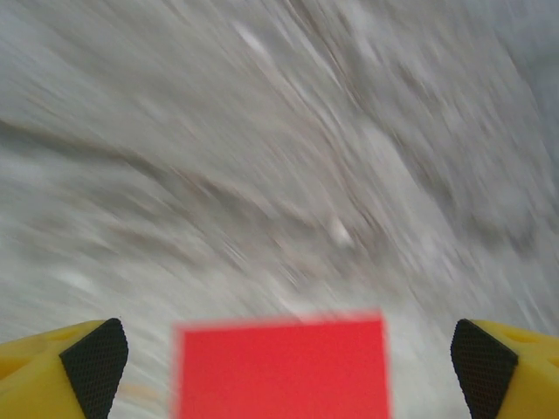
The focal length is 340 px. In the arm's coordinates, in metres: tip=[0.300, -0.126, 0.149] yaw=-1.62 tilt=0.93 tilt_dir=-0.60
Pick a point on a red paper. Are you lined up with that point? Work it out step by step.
Red paper: at (292, 368)
Going straight down, the gripper lands at: (156, 328)
Error right in the picture ≈ 0.100 m
Error up in the picture ≈ -0.030 m
Picture right, in the arm's axes = (cos(yaw), sin(yaw)) = (cos(-1.62), sin(-1.62)) = (-0.049, -0.999)
Picture up, in the arm's axes = (-sin(yaw), cos(yaw)) = (0.999, -0.049)
Move = error right × picture right + error up × picture up = 0.100 × (-0.049, -0.999) + (-0.030) × (0.999, -0.049) = (-0.035, -0.098) m
Target = tip + move = (0.300, -0.126) + (-0.035, -0.098) = (0.265, -0.224) m
Distance to move = √((-0.035)² + (-0.098)²) = 0.104 m
Lined up (within 0.02 m)? 0.104 ≥ 0.02, so no
